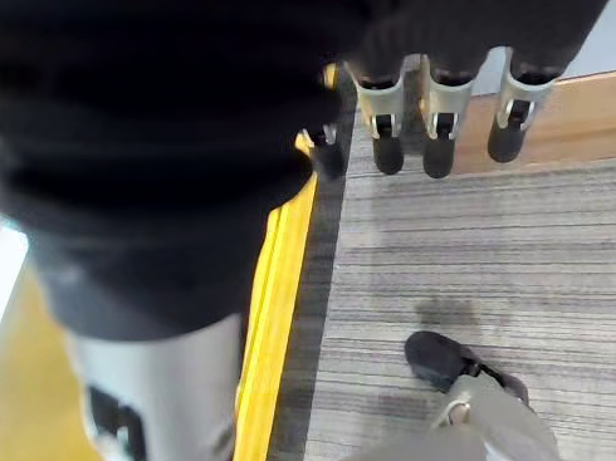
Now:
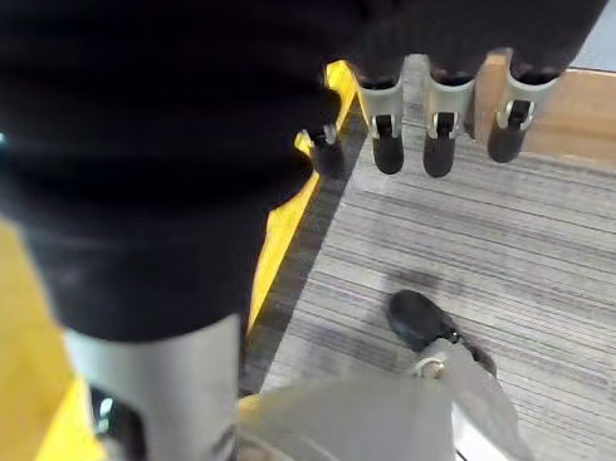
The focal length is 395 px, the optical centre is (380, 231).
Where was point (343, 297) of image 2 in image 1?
[359, 356]
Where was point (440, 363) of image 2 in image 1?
[466, 404]
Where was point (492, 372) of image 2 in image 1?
[522, 395]
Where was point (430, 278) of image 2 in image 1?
[438, 314]
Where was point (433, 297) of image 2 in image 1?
[446, 332]
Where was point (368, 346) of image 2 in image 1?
[396, 399]
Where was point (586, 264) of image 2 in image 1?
[581, 261]
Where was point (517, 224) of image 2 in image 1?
[505, 240]
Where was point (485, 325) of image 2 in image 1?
[504, 348]
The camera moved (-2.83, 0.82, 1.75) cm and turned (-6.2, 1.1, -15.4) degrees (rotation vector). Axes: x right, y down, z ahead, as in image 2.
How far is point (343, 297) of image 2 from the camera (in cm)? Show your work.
In image 1: (359, 356)
Lens distortion: small
Without the rotation = (359, 356) rotated by (6.2, -1.1, 15.4) degrees = (326, 300)
Disparity in x = 326 - 343 = -17 px
Pixels from centre = 326 - 380 = -54 px
Depth = (focal length * move right - pixels from centre * move ahead) / disparity = (395 * (-2.83) - (-54) * 1.75) / (-17) = (-1117.85 - (-94.5)) / (-17) = -1023.35 / (-17) = 60.2 cm
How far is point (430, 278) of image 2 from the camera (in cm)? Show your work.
In image 1: (438, 314)
Lens distortion: small
Without the rotation = (438, 314) rotated by (6.2, -1.1, 15.4) degrees = (411, 282)
Disparity in x = 411 - 430 = -19 px
Pixels from centre = 411 - 380 = 31 px
Depth = (focal length * move right - pixels from centre * move ahead) / disparity = (395 * (-2.83) - 31 * 1.75) / (-19) = (-1117.85 - 54.25) / (-19) = -1172.1 / (-19) = 61.7 cm
